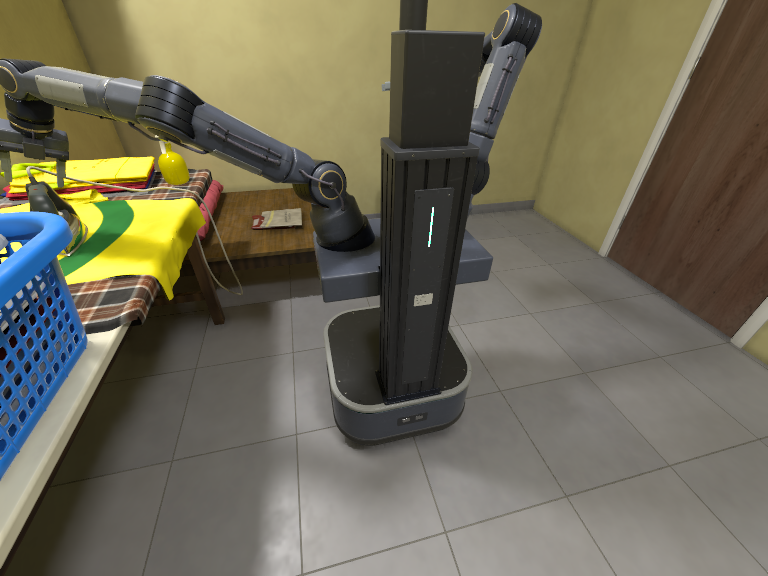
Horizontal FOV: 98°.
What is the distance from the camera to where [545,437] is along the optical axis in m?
1.196

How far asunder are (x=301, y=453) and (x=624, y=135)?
2.399 metres

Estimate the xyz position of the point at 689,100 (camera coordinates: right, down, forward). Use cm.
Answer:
(149.8, -91.9, 165.1)

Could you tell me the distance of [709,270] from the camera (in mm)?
1662

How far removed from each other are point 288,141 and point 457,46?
182.4cm

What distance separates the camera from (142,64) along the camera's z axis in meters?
1.747

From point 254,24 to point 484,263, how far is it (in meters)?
1.831

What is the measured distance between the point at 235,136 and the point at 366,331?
78.4 centimetres

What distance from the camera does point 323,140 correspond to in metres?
2.167

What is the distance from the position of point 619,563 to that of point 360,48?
247.4cm

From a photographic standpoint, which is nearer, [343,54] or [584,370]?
[584,370]

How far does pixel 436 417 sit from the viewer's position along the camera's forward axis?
110.1cm

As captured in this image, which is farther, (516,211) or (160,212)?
(516,211)

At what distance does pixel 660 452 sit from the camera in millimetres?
1158

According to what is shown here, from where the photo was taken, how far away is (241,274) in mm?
1996

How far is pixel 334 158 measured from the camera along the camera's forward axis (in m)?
2.247

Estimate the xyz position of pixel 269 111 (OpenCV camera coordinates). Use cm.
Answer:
(-68.1, -104.9, 200.3)

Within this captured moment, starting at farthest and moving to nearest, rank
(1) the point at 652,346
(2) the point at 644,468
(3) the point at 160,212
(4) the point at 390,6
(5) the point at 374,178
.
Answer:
1. (5) the point at 374,178
2. (4) the point at 390,6
3. (1) the point at 652,346
4. (2) the point at 644,468
5. (3) the point at 160,212

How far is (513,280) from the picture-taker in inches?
78.39

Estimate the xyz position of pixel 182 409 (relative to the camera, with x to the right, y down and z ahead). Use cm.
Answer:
(-75.5, 45.5, 126.3)

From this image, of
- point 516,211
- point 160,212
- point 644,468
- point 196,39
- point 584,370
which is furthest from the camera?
point 516,211

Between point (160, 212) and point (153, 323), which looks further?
point (153, 323)

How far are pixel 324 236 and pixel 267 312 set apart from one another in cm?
96.4
